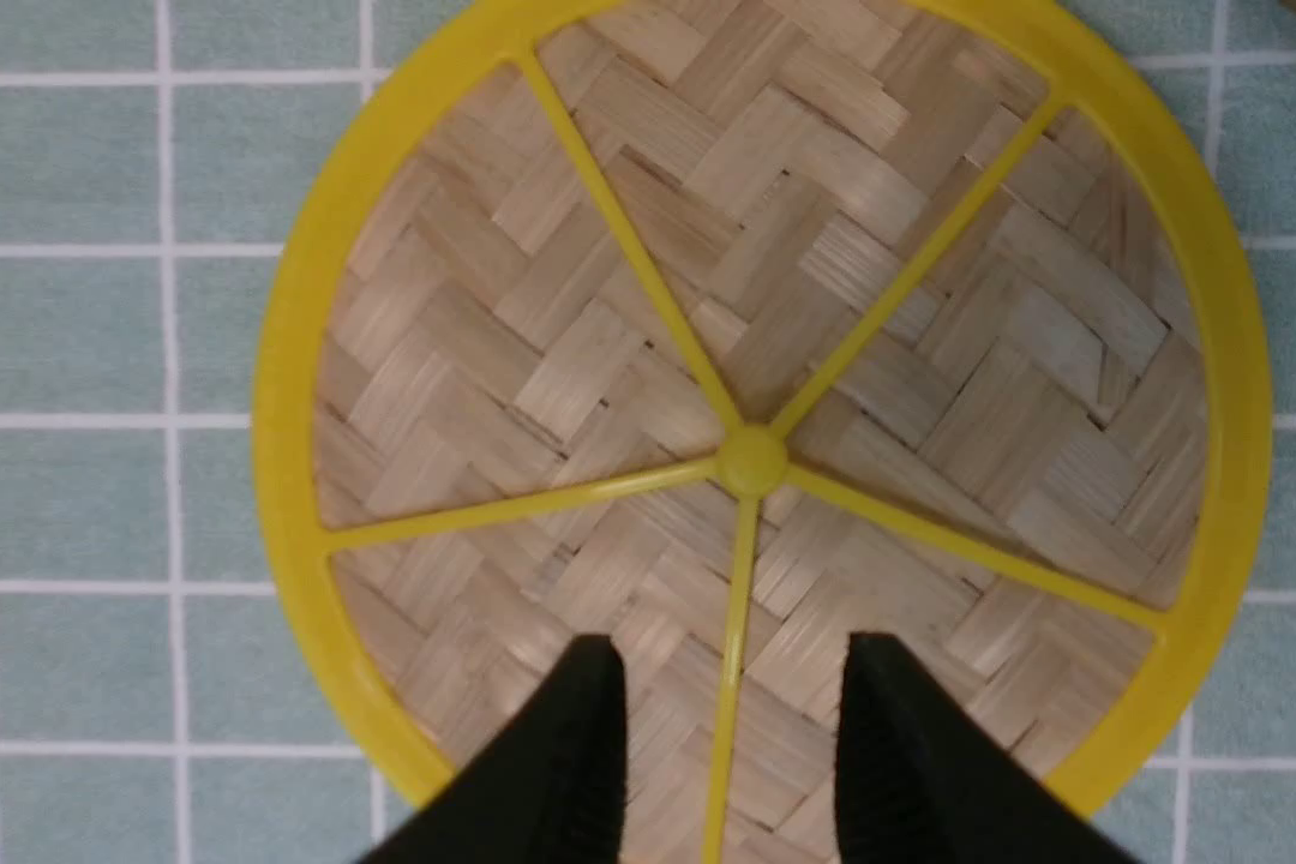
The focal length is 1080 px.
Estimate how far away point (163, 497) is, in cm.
25.4
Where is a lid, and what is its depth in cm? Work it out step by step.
Position in the image: (766, 359)
Edges: (253, 431), (1271, 431)
Apparent size = 1271 − 253 = 1018 px
Real size ≈ 21.5 cm
Depth = focal length × real size / apparent size = 1080 × 21.5 / 1018 = 22.8 cm
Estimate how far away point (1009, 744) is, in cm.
22.8
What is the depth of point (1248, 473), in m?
0.228
